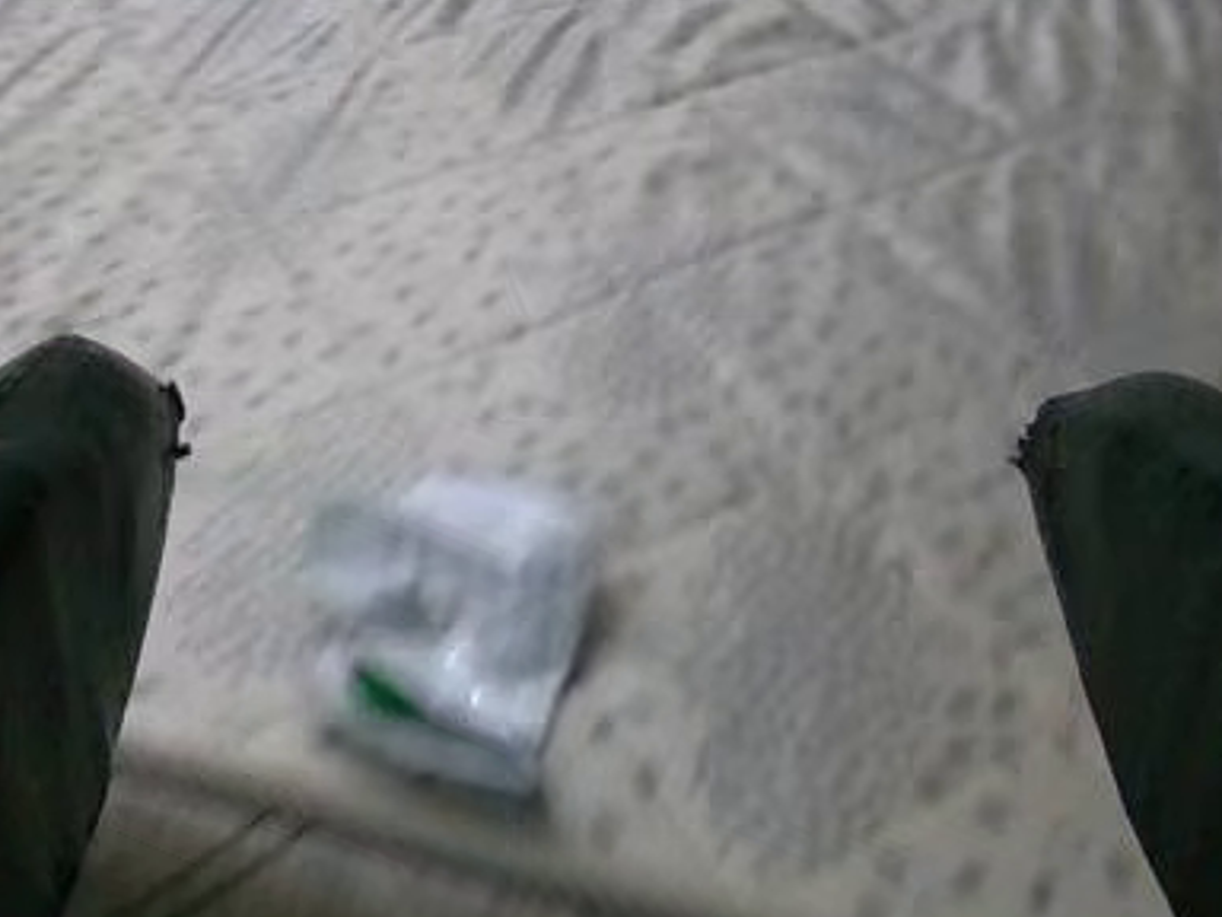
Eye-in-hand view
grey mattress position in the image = column 828, row 211
